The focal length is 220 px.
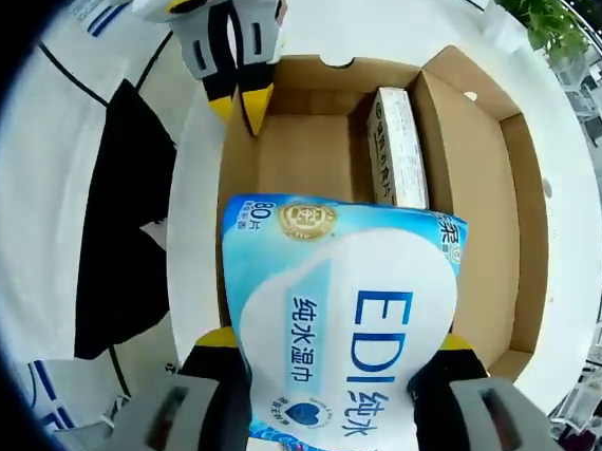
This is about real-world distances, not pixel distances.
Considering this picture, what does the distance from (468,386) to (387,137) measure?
17.5 centimetres

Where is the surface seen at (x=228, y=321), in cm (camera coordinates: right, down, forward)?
(-4.8, 6.1, 12.8)

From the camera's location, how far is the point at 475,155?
5.55 inches

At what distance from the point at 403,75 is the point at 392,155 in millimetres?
82

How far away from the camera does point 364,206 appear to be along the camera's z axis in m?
0.073

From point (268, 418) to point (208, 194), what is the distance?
216 mm

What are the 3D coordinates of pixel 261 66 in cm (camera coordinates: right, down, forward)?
(-3.3, -11.7, 13.2)

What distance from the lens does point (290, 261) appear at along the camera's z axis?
66 mm

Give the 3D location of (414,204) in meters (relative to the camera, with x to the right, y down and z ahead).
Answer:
(0.084, -0.016, 0.150)

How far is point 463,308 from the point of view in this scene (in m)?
0.119

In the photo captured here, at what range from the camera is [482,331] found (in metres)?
0.127

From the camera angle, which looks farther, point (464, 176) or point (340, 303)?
point (464, 176)

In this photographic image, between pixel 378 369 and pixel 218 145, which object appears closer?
pixel 378 369

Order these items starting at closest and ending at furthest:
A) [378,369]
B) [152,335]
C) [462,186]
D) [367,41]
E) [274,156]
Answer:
[378,369] → [462,186] → [274,156] → [367,41] → [152,335]

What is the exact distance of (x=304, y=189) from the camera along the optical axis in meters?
0.220

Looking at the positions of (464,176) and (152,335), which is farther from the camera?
(152,335)

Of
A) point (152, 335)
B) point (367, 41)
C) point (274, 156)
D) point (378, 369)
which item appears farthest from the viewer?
point (152, 335)

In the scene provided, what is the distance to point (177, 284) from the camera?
219 mm

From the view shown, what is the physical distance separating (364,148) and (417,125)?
0.072 metres

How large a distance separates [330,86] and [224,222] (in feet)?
0.566

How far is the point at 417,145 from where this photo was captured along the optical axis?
15.5 centimetres

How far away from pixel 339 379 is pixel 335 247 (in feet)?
0.154

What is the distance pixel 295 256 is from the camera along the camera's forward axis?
0.066 metres
